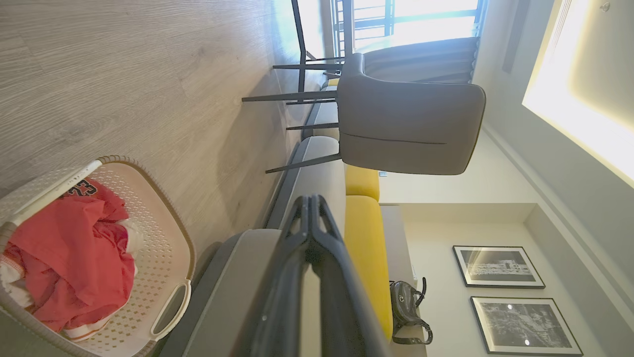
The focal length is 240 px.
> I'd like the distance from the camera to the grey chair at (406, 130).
0.98 m
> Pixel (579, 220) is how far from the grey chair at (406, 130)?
3.00 m
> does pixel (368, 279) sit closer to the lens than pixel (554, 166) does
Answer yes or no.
Yes
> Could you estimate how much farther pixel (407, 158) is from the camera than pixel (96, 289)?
0.71 m
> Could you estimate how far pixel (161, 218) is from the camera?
0.45 m
